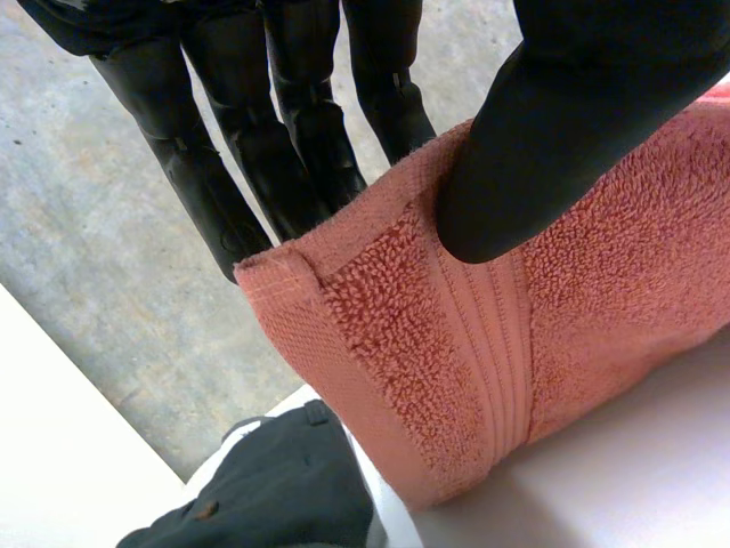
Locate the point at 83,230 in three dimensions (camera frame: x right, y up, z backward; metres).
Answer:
(-0.362, 0.061, -0.570)

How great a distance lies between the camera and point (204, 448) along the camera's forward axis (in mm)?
636

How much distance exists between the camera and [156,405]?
614 mm

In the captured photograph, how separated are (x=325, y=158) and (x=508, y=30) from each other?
675mm

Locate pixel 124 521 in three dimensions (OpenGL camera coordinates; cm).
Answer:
(-28.3, -28.5, -52.0)

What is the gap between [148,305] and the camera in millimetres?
596

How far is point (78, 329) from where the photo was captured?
582 millimetres

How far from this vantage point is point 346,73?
63.2 cm

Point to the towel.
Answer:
(513, 344)

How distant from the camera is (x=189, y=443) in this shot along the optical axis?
63.1 cm

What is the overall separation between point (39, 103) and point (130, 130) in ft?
0.34

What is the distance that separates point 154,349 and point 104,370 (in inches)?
2.73

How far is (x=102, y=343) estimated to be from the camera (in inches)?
23.23

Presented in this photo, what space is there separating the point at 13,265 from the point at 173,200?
8.37 inches

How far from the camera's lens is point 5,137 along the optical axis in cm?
53.9
